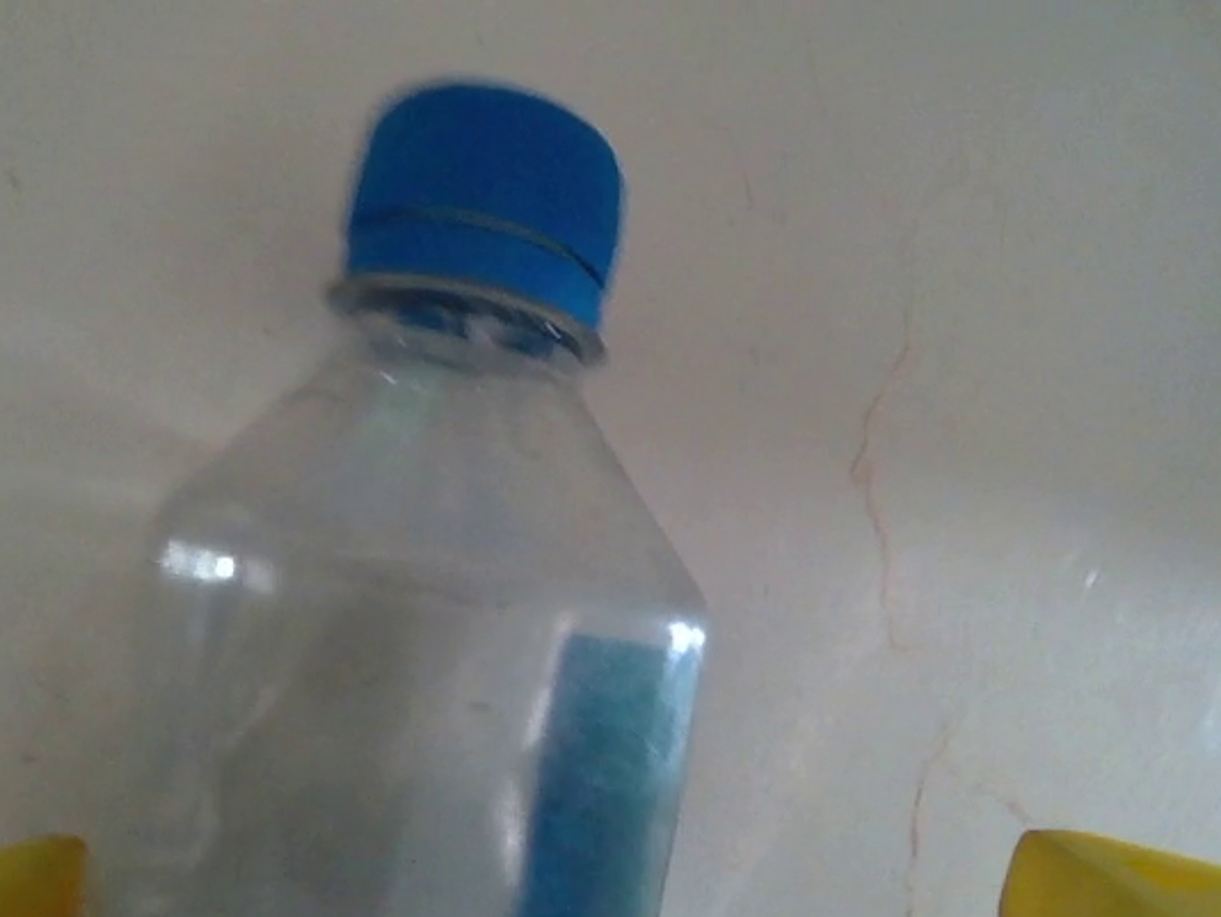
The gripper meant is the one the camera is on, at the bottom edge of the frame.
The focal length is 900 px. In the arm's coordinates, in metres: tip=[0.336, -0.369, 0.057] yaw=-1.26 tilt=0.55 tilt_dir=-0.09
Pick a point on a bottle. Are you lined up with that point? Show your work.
Bottle: pixel (426, 627)
Going straight down, the gripper lands at: (494, 808)
Gap right in the image ≈ -0.009 m
Gap up in the image ≈ 0.026 m
Image right, in the arm's axes = (cos(yaw), sin(yaw)) = (cos(-1.26), sin(-1.26)) = (0.306, -0.952)
Image up, in the arm's axes = (-sin(yaw), cos(yaw)) = (0.952, 0.306)
Move = gap right * image right + gap up * image up = -0.009 * (0.306, -0.952) + 0.026 * (0.952, 0.306) = (0.022, 0.017) m
New position = tip + move = (0.336, -0.369) + (0.022, 0.017) = (0.358, -0.352) m
Distance to move = sqrt(0.022^2 + 0.017^2) = 0.028 m
Lined up (within 0.02 m)? 0.028 >= 0.02, so no
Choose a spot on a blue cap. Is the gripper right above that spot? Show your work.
Blue cap: pixel (485, 188)
Going straight down, the gripper lands at: (494, 808)
Gap right in the image ≈ -0.007 m
Gap up in the image ≈ 0.069 m
Image right, in the arm's axes = (cos(yaw), sin(yaw)) = (cos(-1.26), sin(-1.26)) = (0.306, -0.952)
Image up, in the arm's axes = (-sin(yaw), cos(yaw)) = (0.952, 0.306)
Move = gap right * image right + gap up * image up = -0.007 * (0.306, -0.952) + 0.069 * (0.952, 0.306) = (0.064, 0.028) m
New position = tip + move = (0.336, -0.369) + (0.064, 0.028) = (0.400, -0.341) m
Distance to move = sqrt(0.064^2 + 0.028^2) = 0.070 m
Lined up (within 0.02 m)? 0.070 >= 0.02, so no
